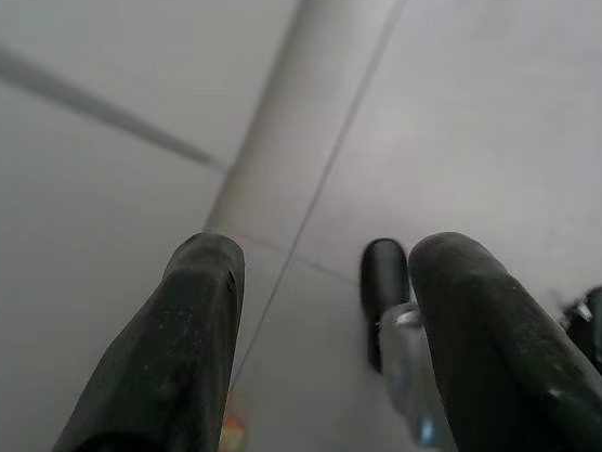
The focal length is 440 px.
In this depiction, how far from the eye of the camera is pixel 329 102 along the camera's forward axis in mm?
632

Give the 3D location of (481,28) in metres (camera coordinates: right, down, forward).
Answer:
(0.249, -0.272, 0.610)

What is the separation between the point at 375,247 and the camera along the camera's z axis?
24.73 inches

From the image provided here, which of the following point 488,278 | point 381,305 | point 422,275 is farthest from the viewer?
point 381,305

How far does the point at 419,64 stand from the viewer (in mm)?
619

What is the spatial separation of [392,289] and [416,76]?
11.79 inches

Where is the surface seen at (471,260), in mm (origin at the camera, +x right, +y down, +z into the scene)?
(34, 7, 87)

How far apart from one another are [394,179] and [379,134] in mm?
67

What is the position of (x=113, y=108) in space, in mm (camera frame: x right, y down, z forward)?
(-117, -73, 274)

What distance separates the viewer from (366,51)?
62.4cm

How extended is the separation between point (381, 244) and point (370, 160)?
0.393 feet

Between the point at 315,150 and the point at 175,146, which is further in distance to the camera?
the point at 315,150

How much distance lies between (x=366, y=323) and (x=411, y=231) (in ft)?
0.491

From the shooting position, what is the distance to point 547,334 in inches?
2.58

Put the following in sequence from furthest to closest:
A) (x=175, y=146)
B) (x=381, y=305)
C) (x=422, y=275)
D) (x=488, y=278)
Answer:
(x=381, y=305), (x=175, y=146), (x=422, y=275), (x=488, y=278)

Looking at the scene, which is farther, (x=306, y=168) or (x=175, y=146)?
(x=306, y=168)

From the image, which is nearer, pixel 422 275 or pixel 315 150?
pixel 422 275

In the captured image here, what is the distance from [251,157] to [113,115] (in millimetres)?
369

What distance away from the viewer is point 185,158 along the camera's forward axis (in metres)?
0.407

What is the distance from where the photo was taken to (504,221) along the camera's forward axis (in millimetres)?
616

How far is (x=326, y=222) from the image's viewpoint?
2.107 feet

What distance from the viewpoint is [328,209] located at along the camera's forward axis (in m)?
0.640

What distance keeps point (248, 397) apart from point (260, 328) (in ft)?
0.338
